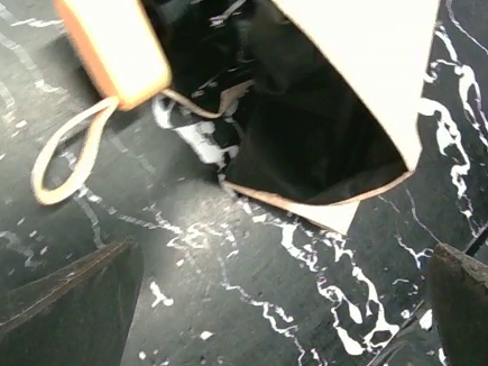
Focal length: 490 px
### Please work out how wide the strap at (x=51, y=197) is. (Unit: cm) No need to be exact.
2 cm.

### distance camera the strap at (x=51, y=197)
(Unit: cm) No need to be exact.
23 cm.

